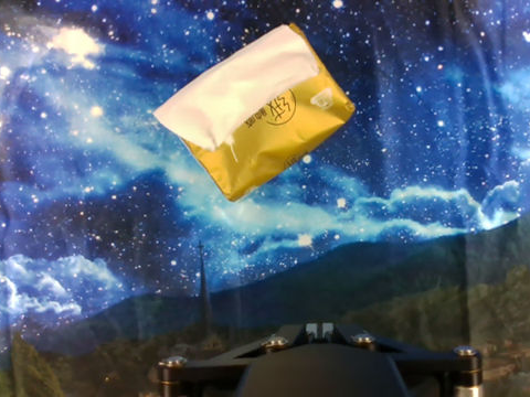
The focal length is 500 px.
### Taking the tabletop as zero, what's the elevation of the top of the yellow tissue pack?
59 millimeters

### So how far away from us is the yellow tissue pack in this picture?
406 millimeters

